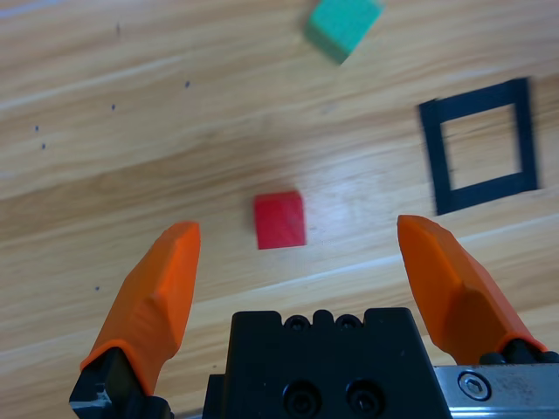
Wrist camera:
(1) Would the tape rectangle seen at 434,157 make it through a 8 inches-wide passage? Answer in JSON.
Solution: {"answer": true}
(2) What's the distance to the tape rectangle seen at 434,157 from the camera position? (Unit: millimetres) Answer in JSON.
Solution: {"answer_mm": 310}
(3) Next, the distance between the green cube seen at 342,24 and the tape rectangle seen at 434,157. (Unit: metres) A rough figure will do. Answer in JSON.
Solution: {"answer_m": 0.14}
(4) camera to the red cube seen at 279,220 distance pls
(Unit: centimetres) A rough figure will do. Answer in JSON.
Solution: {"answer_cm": 27}
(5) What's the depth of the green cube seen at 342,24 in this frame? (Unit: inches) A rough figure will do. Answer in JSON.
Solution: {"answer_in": 10}
